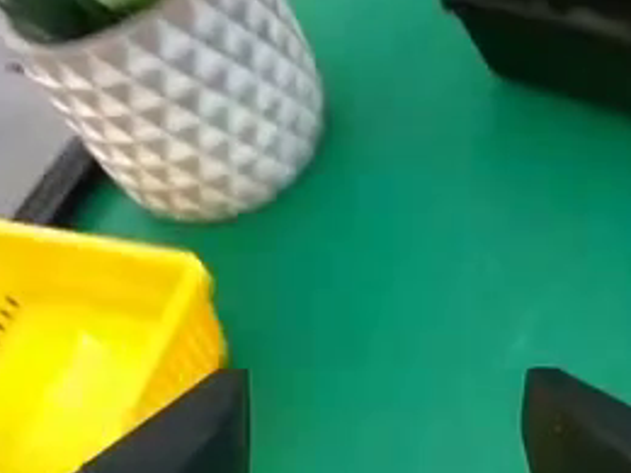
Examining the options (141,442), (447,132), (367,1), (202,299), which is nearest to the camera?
(141,442)

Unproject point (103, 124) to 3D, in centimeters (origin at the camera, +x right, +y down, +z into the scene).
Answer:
(-9.9, -5.2, 37.1)

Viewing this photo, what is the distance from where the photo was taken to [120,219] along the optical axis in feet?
1.497

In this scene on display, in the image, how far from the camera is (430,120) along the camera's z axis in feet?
1.374

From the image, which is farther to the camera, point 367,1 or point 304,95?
point 367,1

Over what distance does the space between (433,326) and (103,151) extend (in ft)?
0.604

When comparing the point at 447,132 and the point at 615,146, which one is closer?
the point at 615,146

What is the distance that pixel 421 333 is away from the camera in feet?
1.138

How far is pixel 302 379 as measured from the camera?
13.91 inches

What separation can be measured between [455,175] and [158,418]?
1.053ft

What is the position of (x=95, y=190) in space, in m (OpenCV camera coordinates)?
(-0.132, -0.027, 0.476)

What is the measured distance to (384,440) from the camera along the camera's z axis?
323 millimetres

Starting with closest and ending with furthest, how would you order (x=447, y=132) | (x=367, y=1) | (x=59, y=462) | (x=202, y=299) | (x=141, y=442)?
(x=141, y=442) < (x=202, y=299) < (x=59, y=462) < (x=447, y=132) < (x=367, y=1)

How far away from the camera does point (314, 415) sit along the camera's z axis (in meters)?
0.340

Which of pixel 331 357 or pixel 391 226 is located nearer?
pixel 331 357

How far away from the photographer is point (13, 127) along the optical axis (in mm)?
2132

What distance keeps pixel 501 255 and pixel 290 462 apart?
0.430 feet

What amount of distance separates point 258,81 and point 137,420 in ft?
0.552

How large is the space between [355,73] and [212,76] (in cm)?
12.6

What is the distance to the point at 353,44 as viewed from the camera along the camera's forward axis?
18.77 inches

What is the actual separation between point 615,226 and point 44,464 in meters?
0.281

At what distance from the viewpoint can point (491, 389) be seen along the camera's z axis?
1.051 feet

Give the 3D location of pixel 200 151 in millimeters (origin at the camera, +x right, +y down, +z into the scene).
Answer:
(-56, -41, 385)
